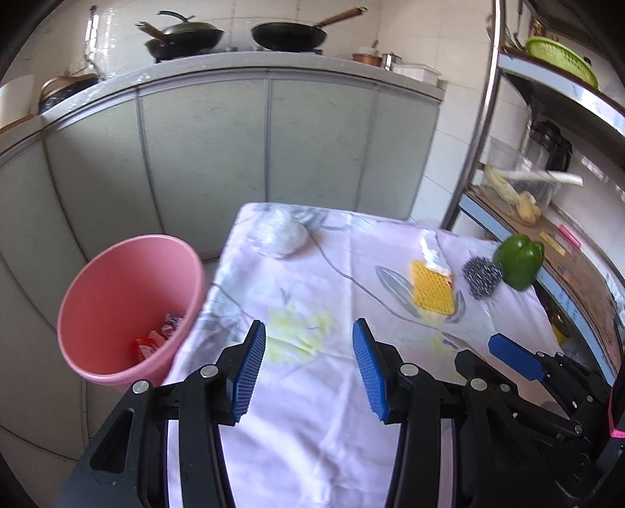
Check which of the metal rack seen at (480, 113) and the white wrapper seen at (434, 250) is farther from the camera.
metal rack
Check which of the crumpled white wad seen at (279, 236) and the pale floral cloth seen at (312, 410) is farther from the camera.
crumpled white wad
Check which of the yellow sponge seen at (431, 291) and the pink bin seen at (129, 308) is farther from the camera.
pink bin
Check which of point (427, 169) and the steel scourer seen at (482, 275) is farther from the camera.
point (427, 169)
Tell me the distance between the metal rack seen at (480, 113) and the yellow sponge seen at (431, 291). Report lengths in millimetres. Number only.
461
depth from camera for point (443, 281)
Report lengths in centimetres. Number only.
27.6
